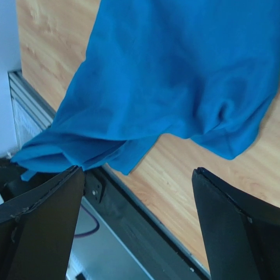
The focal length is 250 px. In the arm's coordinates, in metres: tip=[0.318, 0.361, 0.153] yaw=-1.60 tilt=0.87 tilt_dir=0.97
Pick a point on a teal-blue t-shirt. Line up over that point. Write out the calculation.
Teal-blue t-shirt: at (184, 75)
Going straight down, the gripper lands at: (235, 113)
Offset right in the image ≈ -0.057 m
Offset up in the image ≈ 0.026 m
Image right, in the arm's axes = (cos(yaw), sin(yaw)) = (cos(-1.60), sin(-1.60)) = (-0.029, -1.000)
Image up, in the arm's axes = (-sin(yaw), cos(yaw)) = (1.000, -0.029)
Move = offset right * image right + offset up * image up = -0.057 * (-0.029, -1.000) + 0.026 * (1.000, -0.029) = (0.028, 0.056) m
Goal = tip + move = (0.318, 0.361) + (0.028, 0.056) = (0.346, 0.417) m
Distance to move = sqrt(0.028^2 + 0.056^2) = 0.063 m
Lined up to begin with (within 0.02 m)? 0.063 >= 0.02, so no
